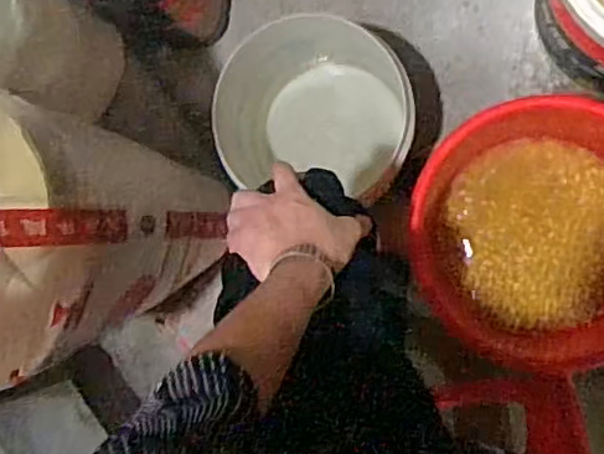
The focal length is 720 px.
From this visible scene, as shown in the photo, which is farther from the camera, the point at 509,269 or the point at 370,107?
the point at 370,107

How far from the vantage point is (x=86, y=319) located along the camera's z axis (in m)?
0.813

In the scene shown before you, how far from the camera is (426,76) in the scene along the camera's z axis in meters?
1.188

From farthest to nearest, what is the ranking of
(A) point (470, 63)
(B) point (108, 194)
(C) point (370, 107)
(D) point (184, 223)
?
(C) point (370, 107)
(A) point (470, 63)
(D) point (184, 223)
(B) point (108, 194)

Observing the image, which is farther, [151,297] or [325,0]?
[325,0]

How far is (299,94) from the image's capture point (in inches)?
48.05

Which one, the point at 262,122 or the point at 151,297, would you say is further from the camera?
the point at 262,122

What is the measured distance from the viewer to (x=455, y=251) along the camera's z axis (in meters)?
1.048

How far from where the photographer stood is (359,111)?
1.296 m

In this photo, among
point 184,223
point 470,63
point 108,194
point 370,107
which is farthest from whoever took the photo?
point 370,107

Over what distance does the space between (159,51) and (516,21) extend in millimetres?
563

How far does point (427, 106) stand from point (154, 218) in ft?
1.709

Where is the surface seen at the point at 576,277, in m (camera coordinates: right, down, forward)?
(0.392, 0.072, 1.011)

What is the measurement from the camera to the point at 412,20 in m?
1.190

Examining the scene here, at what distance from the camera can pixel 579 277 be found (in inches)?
39.79

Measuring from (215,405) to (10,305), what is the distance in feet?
1.126

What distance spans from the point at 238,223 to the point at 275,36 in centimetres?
53.2

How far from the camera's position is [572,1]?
30.94 inches

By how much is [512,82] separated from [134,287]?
676 millimetres

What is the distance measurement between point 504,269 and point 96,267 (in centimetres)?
56.8

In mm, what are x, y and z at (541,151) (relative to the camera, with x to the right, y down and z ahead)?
(341, -107, 1010)

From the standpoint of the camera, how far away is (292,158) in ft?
4.111

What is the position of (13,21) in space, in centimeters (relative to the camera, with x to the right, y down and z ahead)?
(-33.5, -23.9, 87.0)
